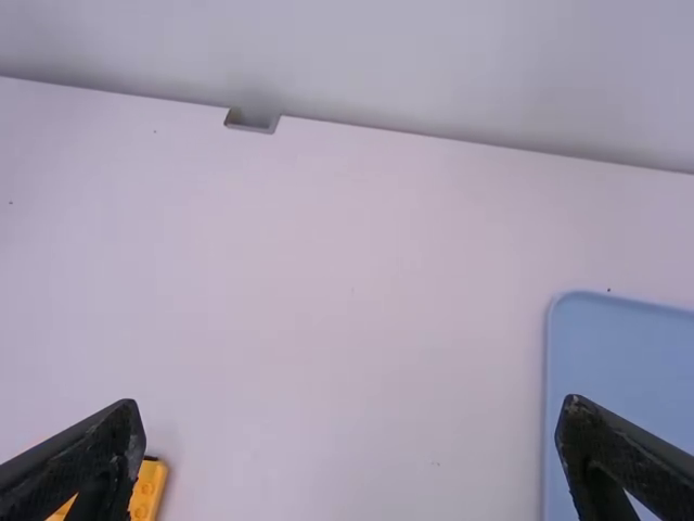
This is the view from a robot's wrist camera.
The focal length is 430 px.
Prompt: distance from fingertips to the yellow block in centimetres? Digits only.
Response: 30.6

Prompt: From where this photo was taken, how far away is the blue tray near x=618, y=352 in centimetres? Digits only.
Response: 38.1

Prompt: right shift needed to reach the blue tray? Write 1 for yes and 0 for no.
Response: 1

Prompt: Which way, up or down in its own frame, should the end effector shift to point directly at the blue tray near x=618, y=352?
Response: down

